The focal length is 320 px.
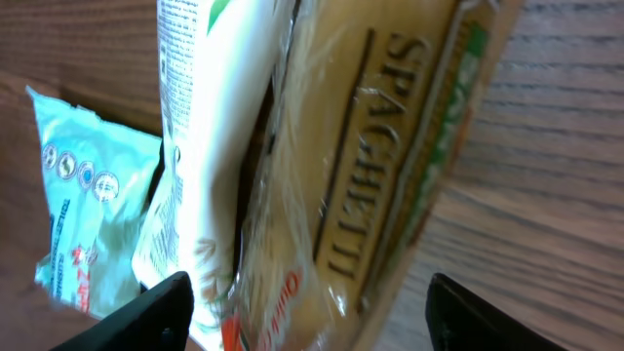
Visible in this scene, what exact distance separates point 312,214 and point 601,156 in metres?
0.104

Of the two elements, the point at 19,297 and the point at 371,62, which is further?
the point at 19,297

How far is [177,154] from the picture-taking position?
0.373 ft

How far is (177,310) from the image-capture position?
0.085 meters

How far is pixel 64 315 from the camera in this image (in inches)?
9.61

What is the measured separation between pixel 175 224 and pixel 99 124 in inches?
2.84

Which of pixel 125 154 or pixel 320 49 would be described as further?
pixel 125 154

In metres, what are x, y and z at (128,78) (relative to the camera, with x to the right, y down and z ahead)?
(-0.095, -0.050, 0.165)

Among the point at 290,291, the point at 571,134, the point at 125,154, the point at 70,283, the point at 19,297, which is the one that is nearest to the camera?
the point at 290,291

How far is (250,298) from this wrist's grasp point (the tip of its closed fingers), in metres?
0.022

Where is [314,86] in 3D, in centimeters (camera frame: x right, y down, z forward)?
(0.1, -1.9, 7.0)

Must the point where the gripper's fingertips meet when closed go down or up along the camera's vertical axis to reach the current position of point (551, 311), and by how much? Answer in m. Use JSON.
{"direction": "down", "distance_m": 0.019}

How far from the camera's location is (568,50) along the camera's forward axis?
102 millimetres

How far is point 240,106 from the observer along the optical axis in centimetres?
10.4

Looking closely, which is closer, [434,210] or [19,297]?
[434,210]

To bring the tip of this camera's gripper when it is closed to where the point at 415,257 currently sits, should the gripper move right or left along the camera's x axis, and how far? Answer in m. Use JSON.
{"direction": "right", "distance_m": 0.046}

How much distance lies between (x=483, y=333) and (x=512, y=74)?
0.087 m

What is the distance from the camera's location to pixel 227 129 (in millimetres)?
105

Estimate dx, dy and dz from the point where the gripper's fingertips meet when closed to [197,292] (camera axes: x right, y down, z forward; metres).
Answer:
(-0.045, 0.013, 0.033)

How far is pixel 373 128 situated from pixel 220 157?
61 millimetres

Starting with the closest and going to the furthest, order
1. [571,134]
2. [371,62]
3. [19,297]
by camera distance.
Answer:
[371,62] → [571,134] → [19,297]

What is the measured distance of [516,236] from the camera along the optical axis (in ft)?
0.397

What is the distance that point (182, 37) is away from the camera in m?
0.099

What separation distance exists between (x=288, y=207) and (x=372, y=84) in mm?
37

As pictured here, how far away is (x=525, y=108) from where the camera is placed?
4.32 inches

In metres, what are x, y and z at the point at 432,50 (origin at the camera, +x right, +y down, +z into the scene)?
(0.024, -0.024, 0.061)

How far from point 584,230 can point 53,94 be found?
0.271 metres
